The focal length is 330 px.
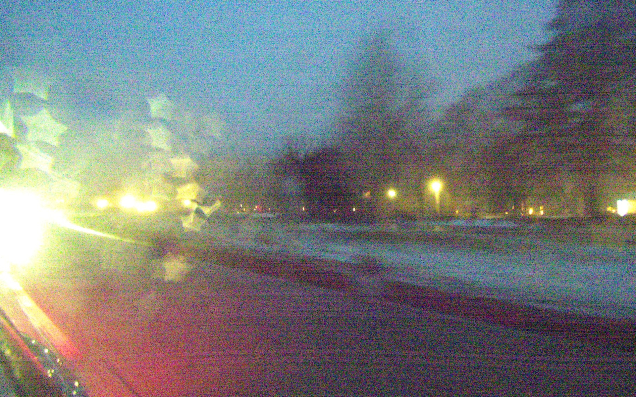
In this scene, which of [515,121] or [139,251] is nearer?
[139,251]

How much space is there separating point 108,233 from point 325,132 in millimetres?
11276

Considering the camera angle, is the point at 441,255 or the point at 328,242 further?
the point at 328,242

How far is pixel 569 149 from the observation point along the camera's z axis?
20368mm

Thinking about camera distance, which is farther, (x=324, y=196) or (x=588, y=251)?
(x=324, y=196)

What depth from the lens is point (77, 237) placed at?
1573 centimetres

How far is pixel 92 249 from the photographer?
36.3ft

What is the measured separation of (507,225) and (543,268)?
19644 mm

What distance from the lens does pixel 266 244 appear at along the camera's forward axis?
1062 centimetres

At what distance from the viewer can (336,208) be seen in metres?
44.7

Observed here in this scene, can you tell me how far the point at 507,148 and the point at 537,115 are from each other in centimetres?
652

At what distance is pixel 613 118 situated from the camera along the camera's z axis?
771 inches

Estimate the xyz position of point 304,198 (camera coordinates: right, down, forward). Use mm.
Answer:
(-1183, 114, 44174)

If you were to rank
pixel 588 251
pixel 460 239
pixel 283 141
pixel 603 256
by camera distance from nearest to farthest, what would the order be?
pixel 603 256
pixel 588 251
pixel 460 239
pixel 283 141

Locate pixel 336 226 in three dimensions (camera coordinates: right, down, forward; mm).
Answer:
(1609, 1903, 22518)

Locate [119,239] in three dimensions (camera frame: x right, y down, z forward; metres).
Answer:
(-8.20, 1.73, 14.03)

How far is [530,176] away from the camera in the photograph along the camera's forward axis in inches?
1299

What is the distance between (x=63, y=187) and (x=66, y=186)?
1.92ft

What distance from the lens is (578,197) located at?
52763mm

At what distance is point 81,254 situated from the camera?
9965 mm

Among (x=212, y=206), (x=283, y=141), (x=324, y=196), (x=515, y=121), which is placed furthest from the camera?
(x=283, y=141)

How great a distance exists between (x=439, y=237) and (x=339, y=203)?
1069 inches

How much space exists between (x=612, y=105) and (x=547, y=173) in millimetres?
6138
